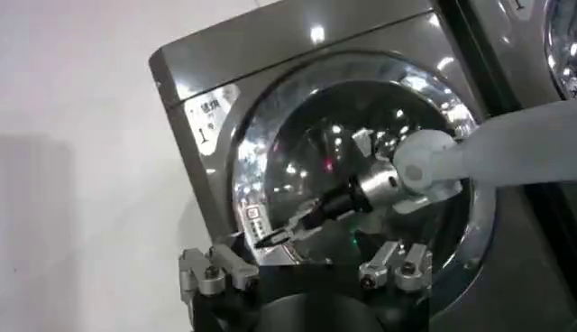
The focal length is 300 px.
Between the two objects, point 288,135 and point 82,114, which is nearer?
point 288,135

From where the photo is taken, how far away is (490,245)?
0.65 meters

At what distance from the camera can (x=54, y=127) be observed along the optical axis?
1.62 metres

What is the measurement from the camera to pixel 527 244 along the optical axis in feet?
2.24

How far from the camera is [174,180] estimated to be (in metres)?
1.66

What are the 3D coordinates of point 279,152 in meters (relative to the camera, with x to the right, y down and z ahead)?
(-0.015, -0.032, 0.668)

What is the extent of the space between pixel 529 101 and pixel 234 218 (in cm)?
79.4

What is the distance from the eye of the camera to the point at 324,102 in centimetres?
67.8

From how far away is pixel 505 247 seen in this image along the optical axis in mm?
674

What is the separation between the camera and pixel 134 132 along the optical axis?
166.3 cm

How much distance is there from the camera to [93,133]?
163.7 centimetres

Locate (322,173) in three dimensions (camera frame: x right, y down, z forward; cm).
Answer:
(8.3, 1.7, 69.4)

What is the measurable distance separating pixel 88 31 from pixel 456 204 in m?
2.03

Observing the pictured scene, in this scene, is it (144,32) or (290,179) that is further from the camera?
(144,32)

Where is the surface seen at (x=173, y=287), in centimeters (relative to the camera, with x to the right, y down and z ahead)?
(-60.2, 64.4, 157.6)

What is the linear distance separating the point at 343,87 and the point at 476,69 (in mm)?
402

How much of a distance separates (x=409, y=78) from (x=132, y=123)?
1.52 metres

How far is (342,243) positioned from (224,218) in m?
0.27

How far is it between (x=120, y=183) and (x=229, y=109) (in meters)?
1.26

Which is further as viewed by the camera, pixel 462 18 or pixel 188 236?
pixel 188 236

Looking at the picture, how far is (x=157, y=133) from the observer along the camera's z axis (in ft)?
5.50
